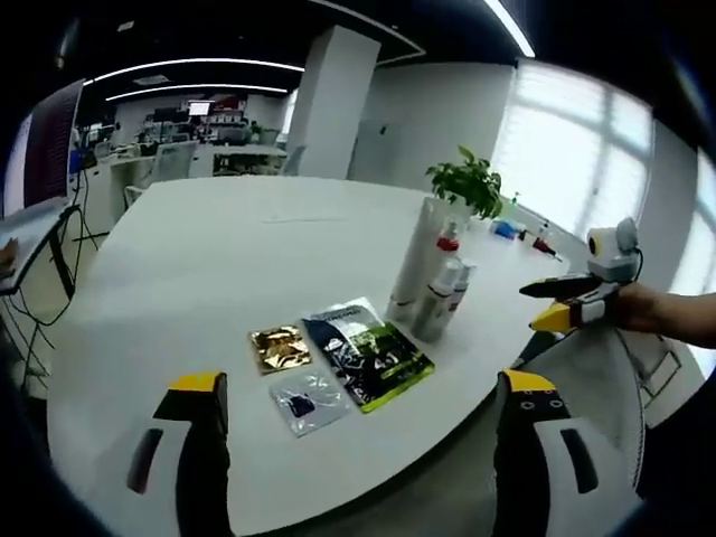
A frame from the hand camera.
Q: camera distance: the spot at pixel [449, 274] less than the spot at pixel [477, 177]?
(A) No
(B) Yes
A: B
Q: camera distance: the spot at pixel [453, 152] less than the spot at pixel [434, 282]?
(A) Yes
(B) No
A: B
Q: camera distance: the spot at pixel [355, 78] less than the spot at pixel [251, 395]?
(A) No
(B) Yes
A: A
